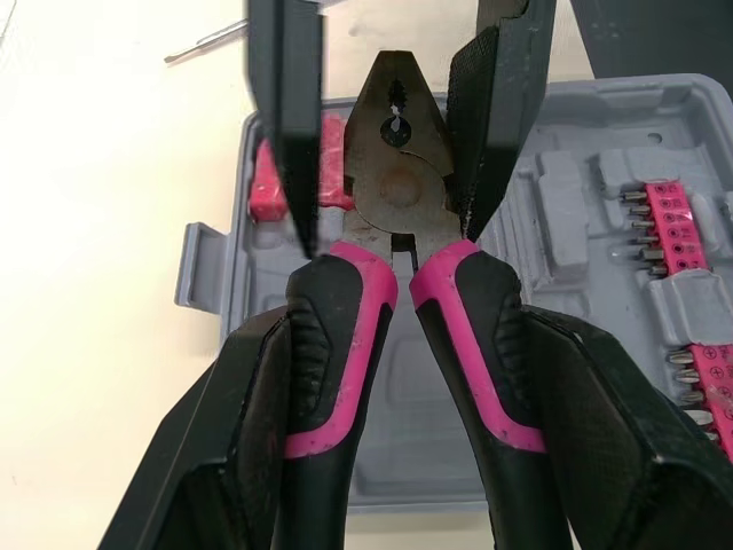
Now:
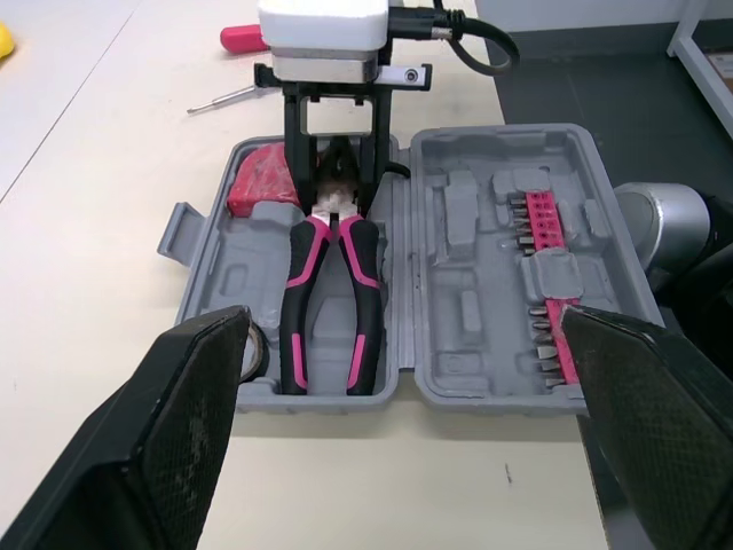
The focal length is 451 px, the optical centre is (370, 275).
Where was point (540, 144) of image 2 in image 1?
[653, 105]
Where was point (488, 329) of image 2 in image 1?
hidden
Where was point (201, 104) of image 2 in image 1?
[182, 49]
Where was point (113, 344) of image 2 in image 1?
[134, 413]
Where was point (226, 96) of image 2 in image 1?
[213, 35]
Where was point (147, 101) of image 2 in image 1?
[107, 43]
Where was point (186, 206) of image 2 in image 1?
[200, 228]
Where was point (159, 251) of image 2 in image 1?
[178, 302]
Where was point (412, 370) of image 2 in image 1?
hidden
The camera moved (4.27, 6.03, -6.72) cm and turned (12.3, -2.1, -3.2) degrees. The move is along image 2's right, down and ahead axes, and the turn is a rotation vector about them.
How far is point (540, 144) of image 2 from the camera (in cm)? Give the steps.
Same point in image 1: (653, 105)
Lens distortion: small
Corrected for the turn = (653, 105) rotated by (-12.3, 2.1, 3.2) degrees = (667, 222)
Parallax in x = 667 - 540 = 127 px
Pixels from centre = 667 - 370 = 297 px
Depth = (focal length * move right - pixels from centre * move ahead) / parallax = (451 * 4.27 - 297 * (-6.72)) / 127 = (1925.77 - (-1995.84)) / 127 = 3921.61 / 127 = 30.9 cm
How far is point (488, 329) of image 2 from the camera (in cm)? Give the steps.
Same point in image 1: hidden, so can't triangulate
Depth: about 23.9 cm
